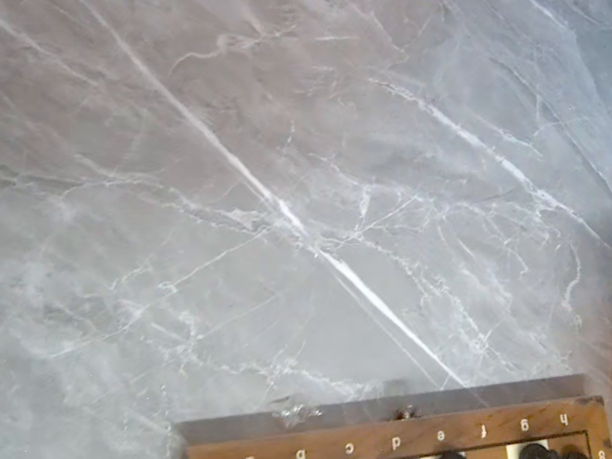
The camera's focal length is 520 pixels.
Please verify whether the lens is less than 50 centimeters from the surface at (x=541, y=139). yes
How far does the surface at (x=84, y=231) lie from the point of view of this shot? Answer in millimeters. 287 millimeters.
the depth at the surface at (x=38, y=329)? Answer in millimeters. I'd say 270 millimeters.
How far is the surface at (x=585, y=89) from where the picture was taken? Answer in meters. It's about 0.367 meters away.
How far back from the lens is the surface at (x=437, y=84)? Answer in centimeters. Its depth is about 34.7 centimeters.
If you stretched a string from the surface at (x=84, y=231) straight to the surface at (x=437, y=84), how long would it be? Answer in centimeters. Roughly 23.2 centimeters.
